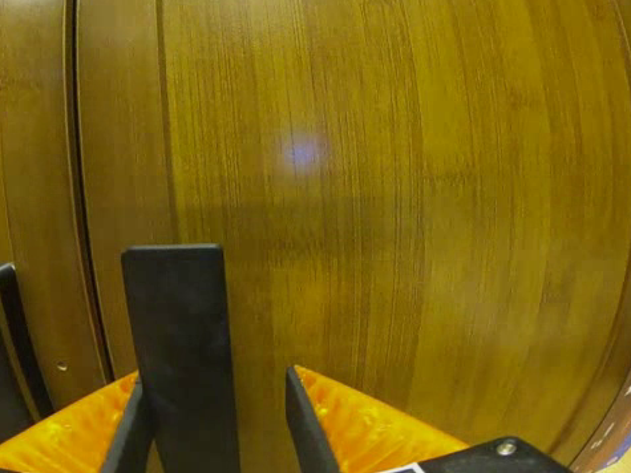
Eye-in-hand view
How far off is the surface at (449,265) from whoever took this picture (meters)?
About 0.165 m.
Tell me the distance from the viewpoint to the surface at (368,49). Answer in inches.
About 5.5 in.
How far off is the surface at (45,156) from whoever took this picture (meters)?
About 0.128 m.
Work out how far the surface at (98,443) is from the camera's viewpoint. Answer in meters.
About 0.094 m.
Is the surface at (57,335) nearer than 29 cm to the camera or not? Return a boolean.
True
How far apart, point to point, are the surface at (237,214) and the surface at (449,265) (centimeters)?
About 8.7 cm.
